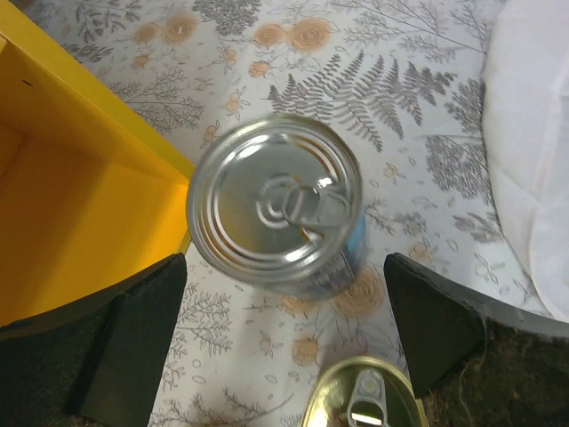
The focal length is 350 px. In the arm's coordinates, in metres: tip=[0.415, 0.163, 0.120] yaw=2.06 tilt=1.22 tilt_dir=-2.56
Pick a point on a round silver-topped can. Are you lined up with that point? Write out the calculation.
Round silver-topped can: at (277, 221)
Going straight down, the gripper lands at: (289, 264)
Gap right in the image ≈ -0.005 m
Gap up in the image ≈ 0.020 m
Image right, in the arm's axes = (cos(yaw), sin(yaw)) = (cos(2.06), sin(2.06)) = (-0.470, 0.883)
Image up, in the arm's axes = (-sin(yaw), cos(yaw)) = (-0.883, -0.470)
Move = gap right × image right + gap up × image up = -0.005 × (-0.470, 0.883) + 0.020 × (-0.883, -0.470) = (-0.015, -0.014) m
Target = tip + move = (0.415, 0.163) + (-0.015, -0.014) = (0.400, 0.149) m
Length of the move = √((-0.015)² + (-0.014)²) = 0.021 m
Lined up (within 0.02 m)? 0.021 ≥ 0.02, so no
